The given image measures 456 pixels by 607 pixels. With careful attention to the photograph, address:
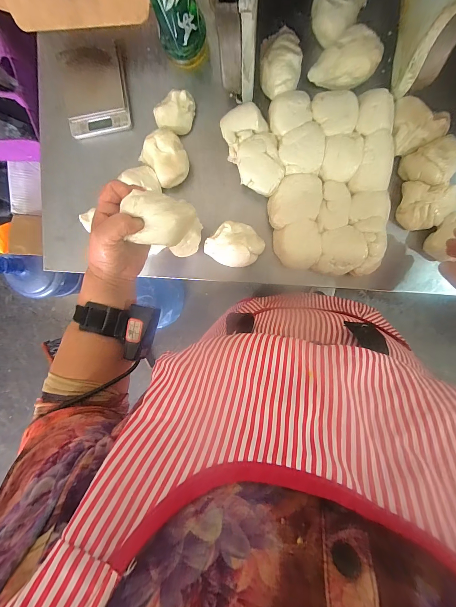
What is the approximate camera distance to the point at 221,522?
0.142m

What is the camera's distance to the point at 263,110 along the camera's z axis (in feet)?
1.442

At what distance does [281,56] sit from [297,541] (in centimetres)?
52.4

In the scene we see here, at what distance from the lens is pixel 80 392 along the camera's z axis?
0.309 metres

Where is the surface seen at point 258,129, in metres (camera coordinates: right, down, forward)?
(0.044, -0.252, 0.397)

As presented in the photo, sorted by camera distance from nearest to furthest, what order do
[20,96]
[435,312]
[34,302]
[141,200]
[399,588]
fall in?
[399,588] → [141,200] → [20,96] → [435,312] → [34,302]

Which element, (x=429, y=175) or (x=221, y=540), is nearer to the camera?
(x=221, y=540)

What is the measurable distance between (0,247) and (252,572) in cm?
95.6

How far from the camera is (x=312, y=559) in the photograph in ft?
0.414

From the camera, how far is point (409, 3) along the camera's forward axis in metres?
0.356

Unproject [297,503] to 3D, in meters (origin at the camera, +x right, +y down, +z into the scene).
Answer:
(0.039, 0.112, 0.148)

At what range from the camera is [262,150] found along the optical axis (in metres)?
0.397

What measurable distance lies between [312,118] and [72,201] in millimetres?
417

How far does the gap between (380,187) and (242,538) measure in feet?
1.423

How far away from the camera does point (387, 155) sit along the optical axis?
37.8cm

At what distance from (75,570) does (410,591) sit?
15.2cm

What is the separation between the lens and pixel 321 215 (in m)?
0.398

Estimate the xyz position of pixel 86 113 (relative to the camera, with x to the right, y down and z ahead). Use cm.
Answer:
(-23.4, -31.4, 45.0)

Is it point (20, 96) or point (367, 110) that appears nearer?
point (367, 110)

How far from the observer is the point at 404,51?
0.362 metres

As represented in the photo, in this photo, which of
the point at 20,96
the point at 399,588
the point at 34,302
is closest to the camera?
the point at 399,588

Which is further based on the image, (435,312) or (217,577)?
(435,312)

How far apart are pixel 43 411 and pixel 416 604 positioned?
1.144 feet
